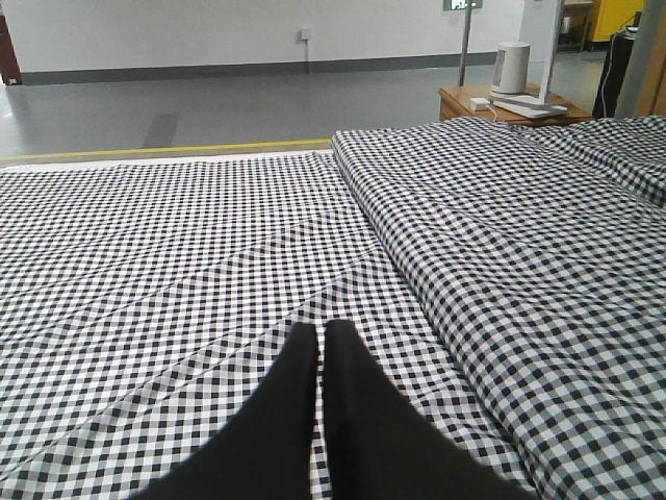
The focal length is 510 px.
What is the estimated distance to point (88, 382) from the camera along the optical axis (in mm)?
715

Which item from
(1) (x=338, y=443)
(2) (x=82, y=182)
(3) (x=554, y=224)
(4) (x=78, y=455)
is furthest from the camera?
(2) (x=82, y=182)

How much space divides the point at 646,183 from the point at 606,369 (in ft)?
2.173

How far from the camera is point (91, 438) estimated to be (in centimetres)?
62.7

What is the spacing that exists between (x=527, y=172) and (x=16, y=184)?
124.5 cm

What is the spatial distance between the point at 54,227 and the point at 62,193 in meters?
0.191

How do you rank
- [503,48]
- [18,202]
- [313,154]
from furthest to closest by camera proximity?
[503,48], [313,154], [18,202]

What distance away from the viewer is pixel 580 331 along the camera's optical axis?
0.652m

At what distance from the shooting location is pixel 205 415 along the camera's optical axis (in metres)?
0.664

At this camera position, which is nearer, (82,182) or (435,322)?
(435,322)

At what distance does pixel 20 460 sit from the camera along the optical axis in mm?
609

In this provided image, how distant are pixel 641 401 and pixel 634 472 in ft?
0.338

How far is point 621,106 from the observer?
2031 millimetres

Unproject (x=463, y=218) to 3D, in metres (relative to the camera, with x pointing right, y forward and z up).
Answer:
(0.259, 0.943, 0.021)

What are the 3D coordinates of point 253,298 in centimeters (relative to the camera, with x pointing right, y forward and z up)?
(-11.6, 88.4, -11.8)

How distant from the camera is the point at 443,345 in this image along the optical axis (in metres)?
0.766

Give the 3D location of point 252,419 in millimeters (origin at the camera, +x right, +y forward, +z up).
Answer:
(-10, 78, -28)

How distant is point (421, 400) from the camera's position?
673mm

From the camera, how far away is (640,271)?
29.84 inches

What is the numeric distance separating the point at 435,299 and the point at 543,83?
1.352 meters

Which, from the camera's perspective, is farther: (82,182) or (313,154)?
(313,154)

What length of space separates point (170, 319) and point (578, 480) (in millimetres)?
602

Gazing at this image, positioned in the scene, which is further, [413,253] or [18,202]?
[18,202]
